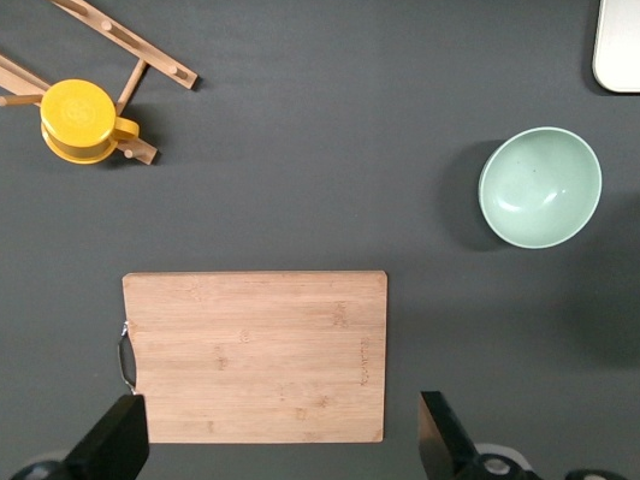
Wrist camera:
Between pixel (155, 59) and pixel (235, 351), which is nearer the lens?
Pixel (155, 59)
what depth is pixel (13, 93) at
545 mm
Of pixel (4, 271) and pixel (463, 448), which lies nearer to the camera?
Pixel (463, 448)
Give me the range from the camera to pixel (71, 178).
564 mm
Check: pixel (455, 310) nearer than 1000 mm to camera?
Yes
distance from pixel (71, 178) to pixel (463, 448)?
577 mm
